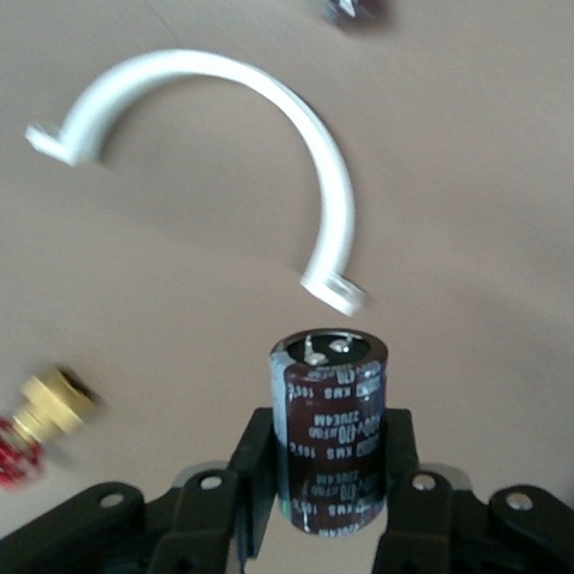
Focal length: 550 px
- How wide is the electrolytic capacitor where the fingers would close on it?
- Probably around 3 centimetres.
- Distance of the electrolytic capacitor from the lens?
- Close to 13 centimetres.
- Camera-to-white clip range?
- Close to 28 centimetres.
